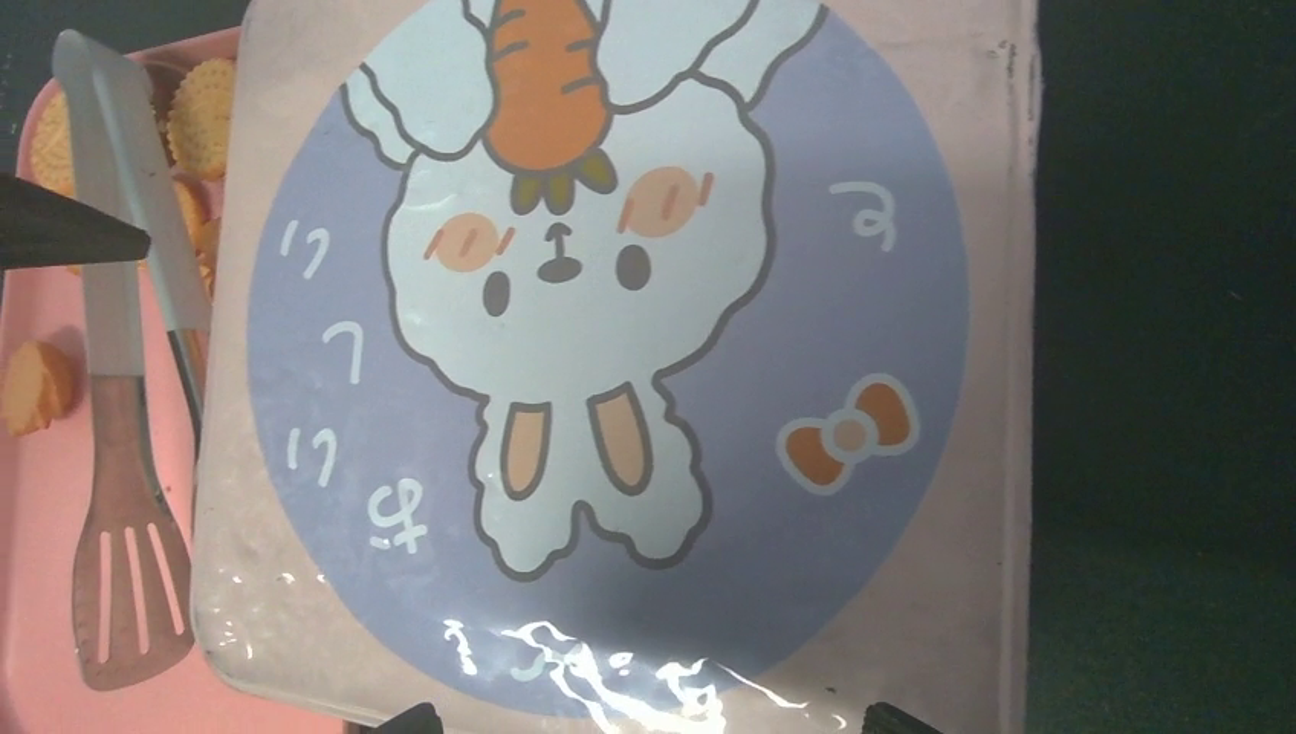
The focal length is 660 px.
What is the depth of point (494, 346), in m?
0.143
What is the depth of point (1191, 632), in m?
0.141
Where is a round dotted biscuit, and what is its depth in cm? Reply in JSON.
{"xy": [204, 95], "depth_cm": 25.7}
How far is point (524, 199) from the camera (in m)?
0.144
